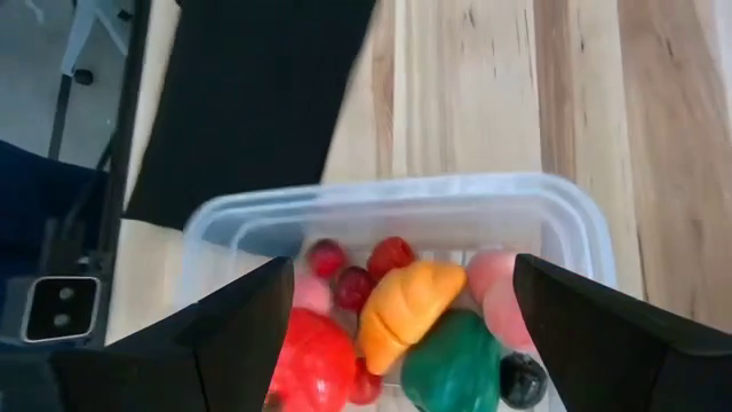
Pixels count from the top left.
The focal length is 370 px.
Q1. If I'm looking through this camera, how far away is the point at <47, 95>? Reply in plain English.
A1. From where the picture was taken, the point at <47, 95> is about 67.8 in away.

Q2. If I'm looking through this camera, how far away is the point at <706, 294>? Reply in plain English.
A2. From where the picture was taken, the point at <706, 294> is about 7.0 in away.

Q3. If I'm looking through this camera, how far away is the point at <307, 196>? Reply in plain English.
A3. From where the picture was taken, the point at <307, 196> is about 6.2 in away.

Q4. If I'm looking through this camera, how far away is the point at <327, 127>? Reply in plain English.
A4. From where the picture was taken, the point at <327, 127> is about 10.1 in away.

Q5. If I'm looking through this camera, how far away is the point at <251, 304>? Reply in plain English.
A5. From where the picture was taken, the point at <251, 304> is about 3.0 in away.

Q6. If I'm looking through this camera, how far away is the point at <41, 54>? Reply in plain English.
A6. From where the picture was taken, the point at <41, 54> is about 70.3 in away.

